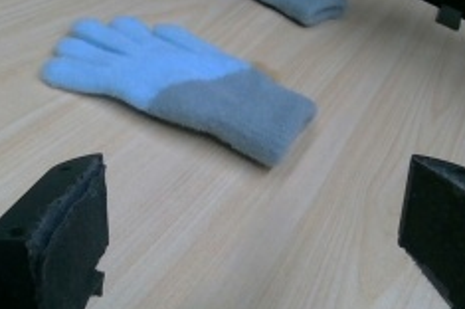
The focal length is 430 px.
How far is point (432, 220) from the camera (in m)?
0.09
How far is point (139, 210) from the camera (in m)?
0.17
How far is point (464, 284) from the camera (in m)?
0.08
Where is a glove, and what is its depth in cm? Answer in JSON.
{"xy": [155, 68], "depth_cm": 21.8}
